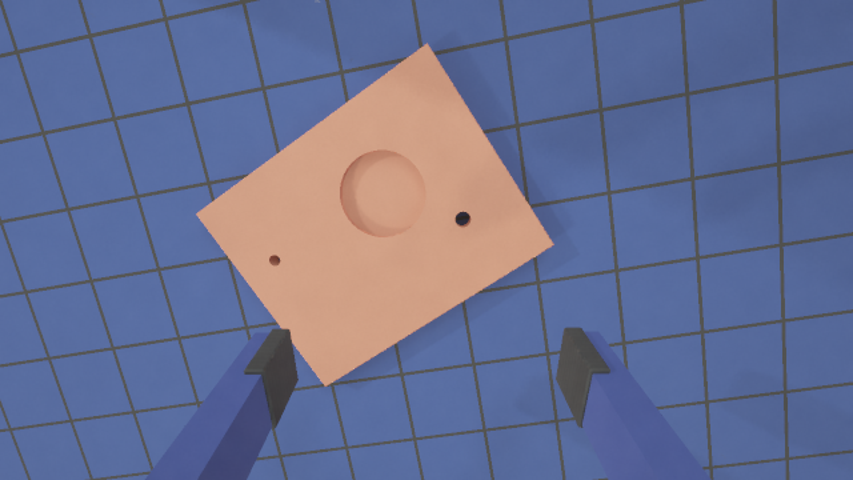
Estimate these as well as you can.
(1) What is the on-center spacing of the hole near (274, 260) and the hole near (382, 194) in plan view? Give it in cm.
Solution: 6.3
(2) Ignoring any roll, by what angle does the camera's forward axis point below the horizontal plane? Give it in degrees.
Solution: 81
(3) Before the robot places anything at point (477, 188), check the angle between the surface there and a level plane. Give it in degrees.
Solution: 0
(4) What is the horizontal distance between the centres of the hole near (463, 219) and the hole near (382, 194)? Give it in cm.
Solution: 4.0
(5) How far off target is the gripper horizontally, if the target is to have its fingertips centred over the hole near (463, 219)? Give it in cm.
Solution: 4.6
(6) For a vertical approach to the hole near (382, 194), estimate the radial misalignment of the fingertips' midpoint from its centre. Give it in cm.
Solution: 6.0
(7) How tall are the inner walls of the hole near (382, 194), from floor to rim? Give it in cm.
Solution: 0.4
